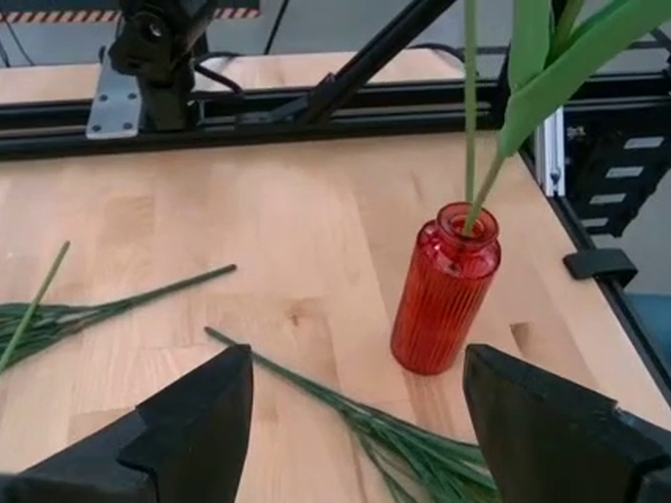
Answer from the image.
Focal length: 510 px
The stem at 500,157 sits 8.7 inches from the camera.
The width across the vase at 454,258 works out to 1.9 inches.
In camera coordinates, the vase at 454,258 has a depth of 11.6 inches.
